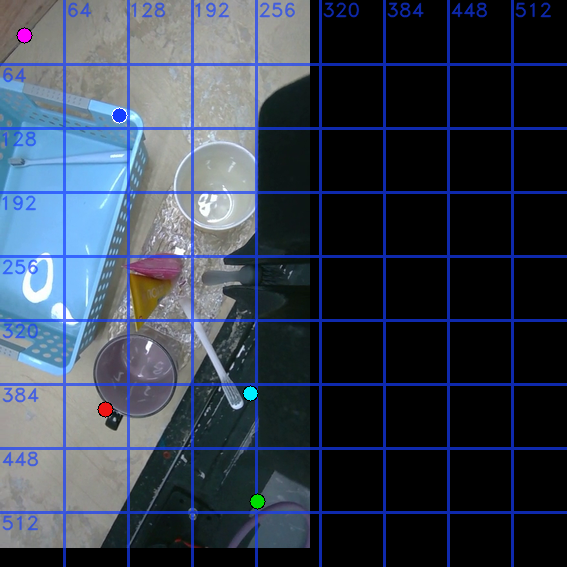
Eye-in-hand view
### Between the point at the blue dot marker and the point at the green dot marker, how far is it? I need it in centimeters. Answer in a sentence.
The distance separating the point at the green dot marker and the point at the blue dot marker is roughly 49.7 cm.

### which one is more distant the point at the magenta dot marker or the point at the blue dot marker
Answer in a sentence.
Of the point at the magenta dot marker and the point at the blue dot marker, the more distant from the viewpoint is the point at the magenta dot marker.

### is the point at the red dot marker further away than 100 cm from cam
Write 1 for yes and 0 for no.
0

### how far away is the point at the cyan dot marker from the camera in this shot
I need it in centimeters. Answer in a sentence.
The range from the camera to the point at the cyan dot marker is 36.0 cm.

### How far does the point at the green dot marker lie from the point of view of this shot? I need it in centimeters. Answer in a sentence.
The distance from the camera to the point at the green dot marker is 36.1 cm.

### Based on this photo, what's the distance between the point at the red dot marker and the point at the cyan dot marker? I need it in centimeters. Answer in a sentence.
The real-world distance between the point at the red dot marker and the point at the cyan dot marker is approximately 19.9 cm.

